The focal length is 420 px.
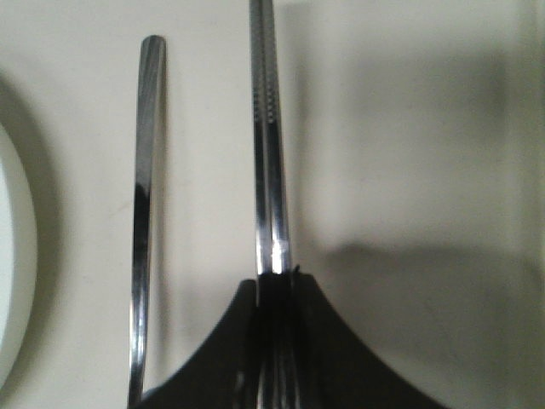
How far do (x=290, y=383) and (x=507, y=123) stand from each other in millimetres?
97

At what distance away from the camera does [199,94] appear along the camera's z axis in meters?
0.156

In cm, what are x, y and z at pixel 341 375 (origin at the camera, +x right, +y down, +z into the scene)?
(1.2, 3.0, 6.9)

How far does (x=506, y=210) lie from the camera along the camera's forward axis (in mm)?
125

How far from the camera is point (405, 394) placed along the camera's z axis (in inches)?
2.49

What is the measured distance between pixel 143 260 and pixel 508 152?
127 millimetres

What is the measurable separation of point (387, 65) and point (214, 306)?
0.101 m

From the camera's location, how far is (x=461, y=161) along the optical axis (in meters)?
0.130

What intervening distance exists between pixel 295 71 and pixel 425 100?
4.5 cm

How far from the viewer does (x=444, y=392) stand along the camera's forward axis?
0.412ft

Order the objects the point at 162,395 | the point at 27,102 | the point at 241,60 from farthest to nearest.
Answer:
the point at 27,102
the point at 241,60
the point at 162,395

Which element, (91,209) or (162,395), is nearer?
(162,395)

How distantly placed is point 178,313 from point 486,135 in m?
0.118

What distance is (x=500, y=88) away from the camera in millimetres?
128

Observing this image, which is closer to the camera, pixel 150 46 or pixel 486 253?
pixel 486 253

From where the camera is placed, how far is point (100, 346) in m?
0.159

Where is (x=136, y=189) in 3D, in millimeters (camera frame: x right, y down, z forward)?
(-50, -2, 158)

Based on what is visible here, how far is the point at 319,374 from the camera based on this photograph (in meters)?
0.070

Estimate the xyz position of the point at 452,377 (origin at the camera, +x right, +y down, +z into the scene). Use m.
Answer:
(0.054, 0.054, 0.125)

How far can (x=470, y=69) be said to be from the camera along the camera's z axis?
0.131 meters

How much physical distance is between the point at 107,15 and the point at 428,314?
16.2 centimetres

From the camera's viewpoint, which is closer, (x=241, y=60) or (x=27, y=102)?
(x=241, y=60)

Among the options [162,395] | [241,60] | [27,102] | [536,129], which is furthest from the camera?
[27,102]
